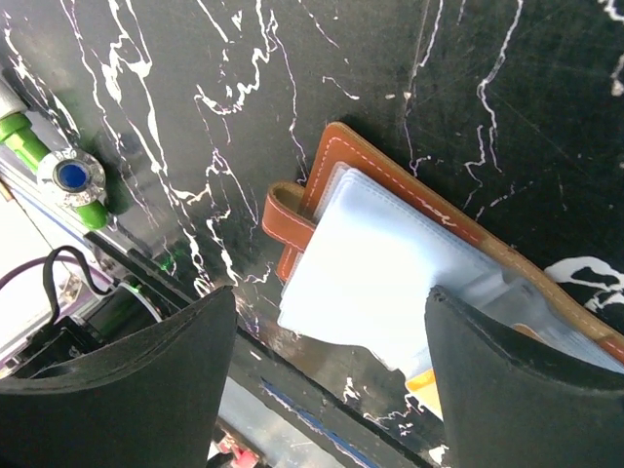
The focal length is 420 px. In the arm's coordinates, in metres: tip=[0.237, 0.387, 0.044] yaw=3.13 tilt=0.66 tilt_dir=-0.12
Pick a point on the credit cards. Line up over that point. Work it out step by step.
Credit cards: at (421, 383)
Where the gripper would land: (348, 272)
Offset right in the picture: about 0.038 m
Offset up in the picture: about -0.053 m
Picture right, in the arm's axes = (cos(yaw), sin(yaw)) = (cos(3.13), sin(3.13)) = (-1.000, 0.012)
Picture up, in the arm's axes = (-sin(yaw), cos(yaw)) = (-0.012, -1.000)
Move = offset right * picture right + offset up * picture up = 0.038 * (-1.000, 0.012) + (-0.053) * (-0.012, -1.000) = (-0.037, 0.053) m
Goal = tip + move = (0.237, 0.387) + (-0.037, 0.053) = (0.200, 0.440) m
Length of the move = sqrt((-0.037)^2 + 0.053^2) = 0.065 m
Lined up before the move (within 0.02 m)? 0.065 >= 0.02, so no
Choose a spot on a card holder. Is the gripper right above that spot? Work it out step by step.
Card holder: at (379, 253)
Where the gripper would land: (348, 272)
Offset right in the picture: about 0.010 m
Offset up in the picture: about 0.014 m
Picture right, in the arm's axes = (cos(yaw), sin(yaw)) = (cos(3.13), sin(3.13)) = (-1.000, 0.012)
Picture up, in the arm's axes = (-sin(yaw), cos(yaw)) = (-0.012, -1.000)
Move = offset right * picture right + offset up * picture up = 0.010 * (-1.000, 0.012) + 0.014 * (-0.012, -1.000) = (-0.010, -0.014) m
Goal = tip + move = (0.237, 0.387) + (-0.010, -0.014) = (0.227, 0.373) m
Length of the move = sqrt((-0.010)^2 + (-0.014)^2) = 0.017 m
Lined up (within 0.02 m)? 0.017 < 0.02, so yes
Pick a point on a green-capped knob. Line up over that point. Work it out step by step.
Green-capped knob: at (68, 175)
Where the gripper would land: (348, 272)
Offset right in the picture: about -0.210 m
Offset up in the picture: about -0.047 m, after correcting for the viewing angle (in raw pixels, the point is above the landing spot)
Picture right, in the arm's axes = (cos(yaw), sin(yaw)) = (cos(3.13), sin(3.13)) = (-1.000, 0.012)
Picture up, in the arm's axes = (-sin(yaw), cos(yaw)) = (-0.012, -1.000)
Move = offset right * picture right + offset up * picture up = -0.210 * (-1.000, 0.012) + (-0.047) * (-0.012, -1.000) = (0.211, 0.044) m
Goal = tip + move = (0.237, 0.387) + (0.211, 0.044) = (0.448, 0.431) m
Length of the move = sqrt(0.211^2 + 0.044^2) = 0.216 m
Lined up before the move (within 0.02 m)? 0.216 >= 0.02, so no
